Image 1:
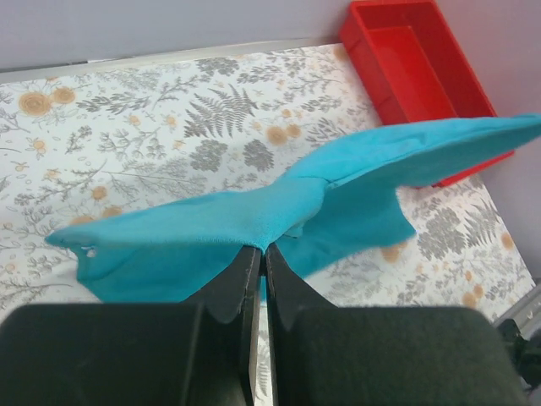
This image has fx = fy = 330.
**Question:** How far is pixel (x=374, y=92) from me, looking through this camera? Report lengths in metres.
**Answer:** approx. 0.727 m

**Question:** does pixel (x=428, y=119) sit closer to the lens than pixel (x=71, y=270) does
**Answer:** no

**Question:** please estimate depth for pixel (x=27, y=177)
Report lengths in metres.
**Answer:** approx. 0.453 m

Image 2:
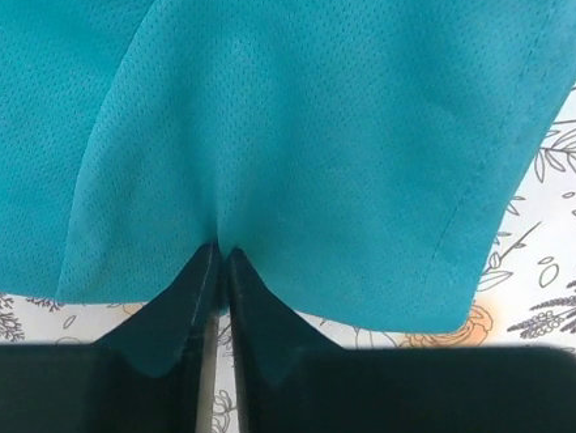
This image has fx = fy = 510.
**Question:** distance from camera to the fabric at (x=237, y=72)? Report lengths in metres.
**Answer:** approx. 0.119 m

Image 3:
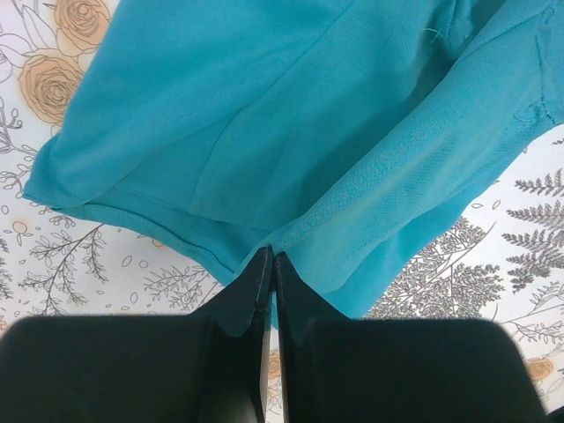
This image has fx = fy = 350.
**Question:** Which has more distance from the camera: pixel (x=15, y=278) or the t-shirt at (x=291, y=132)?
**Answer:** pixel (x=15, y=278)

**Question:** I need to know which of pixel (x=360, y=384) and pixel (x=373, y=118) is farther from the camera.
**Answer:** pixel (x=373, y=118)

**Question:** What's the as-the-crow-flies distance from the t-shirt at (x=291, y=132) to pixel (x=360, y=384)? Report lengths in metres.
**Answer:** approx. 0.168 m

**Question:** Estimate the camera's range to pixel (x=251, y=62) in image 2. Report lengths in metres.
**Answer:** approx. 0.118 m

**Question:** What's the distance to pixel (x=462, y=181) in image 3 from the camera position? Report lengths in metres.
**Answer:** approx. 0.185 m

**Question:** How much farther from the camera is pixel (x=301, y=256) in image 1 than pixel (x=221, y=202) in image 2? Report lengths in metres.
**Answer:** 0.428 m

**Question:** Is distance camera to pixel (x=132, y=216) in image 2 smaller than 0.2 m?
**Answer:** yes

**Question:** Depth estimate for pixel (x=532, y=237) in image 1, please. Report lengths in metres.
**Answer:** approx. 0.793 m

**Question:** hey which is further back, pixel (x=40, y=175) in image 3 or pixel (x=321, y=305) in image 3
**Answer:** pixel (x=40, y=175) in image 3

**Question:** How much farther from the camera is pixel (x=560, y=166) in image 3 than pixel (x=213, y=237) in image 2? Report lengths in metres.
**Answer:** 0.061 m

